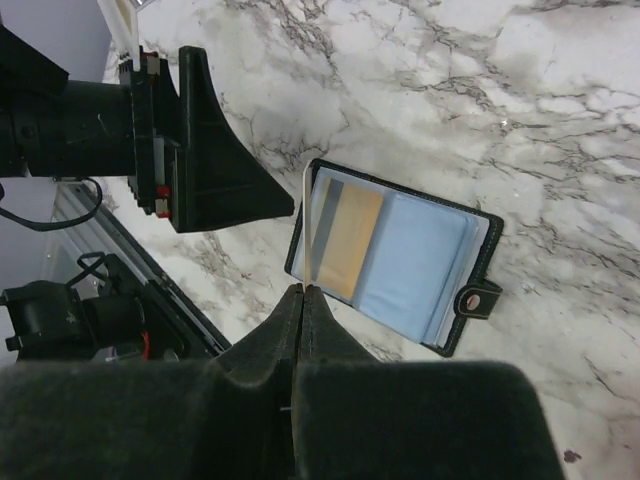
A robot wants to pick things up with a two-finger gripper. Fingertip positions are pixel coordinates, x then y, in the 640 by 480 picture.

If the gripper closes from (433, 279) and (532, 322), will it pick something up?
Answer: Yes

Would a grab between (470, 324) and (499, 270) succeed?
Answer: Yes

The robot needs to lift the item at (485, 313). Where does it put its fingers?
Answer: [[452, 281], [513, 312]]

